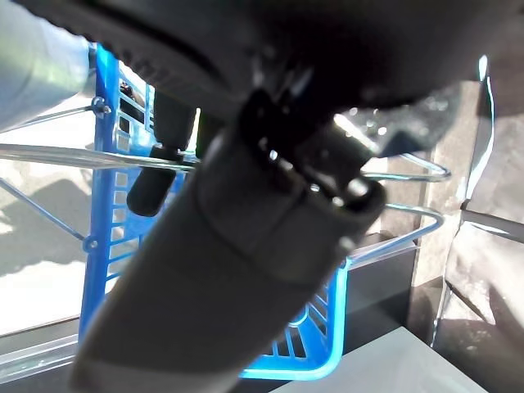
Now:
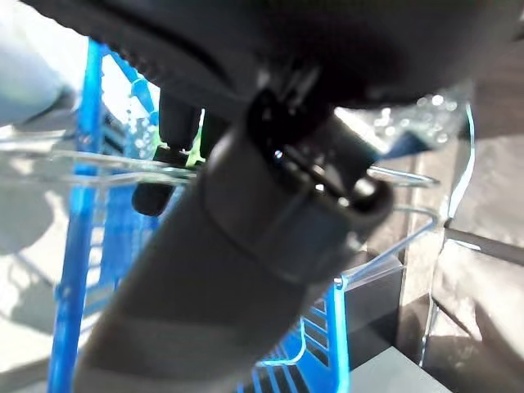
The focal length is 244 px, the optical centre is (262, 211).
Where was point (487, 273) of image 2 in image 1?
[504, 256]
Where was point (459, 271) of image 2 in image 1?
[475, 253]
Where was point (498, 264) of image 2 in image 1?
[515, 247]
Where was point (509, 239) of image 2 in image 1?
out of view
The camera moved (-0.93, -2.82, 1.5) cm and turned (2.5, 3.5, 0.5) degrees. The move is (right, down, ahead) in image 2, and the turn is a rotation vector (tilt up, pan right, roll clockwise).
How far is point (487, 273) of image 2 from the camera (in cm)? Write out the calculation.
Match in image 1: (504, 256)
Lens distortion: too large to triangulate
Depth by eye ~ 71.1 cm
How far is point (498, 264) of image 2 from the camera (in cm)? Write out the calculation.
Match in image 1: (515, 247)
Lens distortion: too large to triangulate
Depth by eye ~ 69.5 cm
